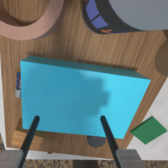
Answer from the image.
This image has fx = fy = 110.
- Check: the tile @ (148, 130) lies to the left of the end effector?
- nope
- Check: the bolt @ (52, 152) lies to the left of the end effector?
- yep
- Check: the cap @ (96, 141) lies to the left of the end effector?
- nope
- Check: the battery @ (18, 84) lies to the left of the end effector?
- yep
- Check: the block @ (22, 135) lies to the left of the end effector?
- yep
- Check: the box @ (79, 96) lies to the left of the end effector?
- nope
